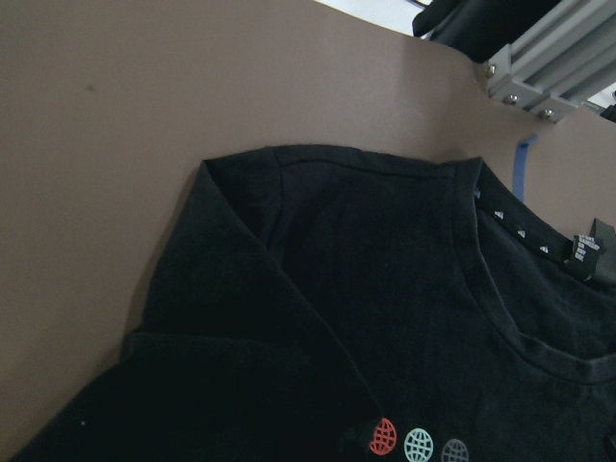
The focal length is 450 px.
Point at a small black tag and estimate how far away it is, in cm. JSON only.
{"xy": [580, 265], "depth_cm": 30.4}
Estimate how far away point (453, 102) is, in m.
0.319
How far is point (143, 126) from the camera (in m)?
0.240
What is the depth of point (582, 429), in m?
0.275
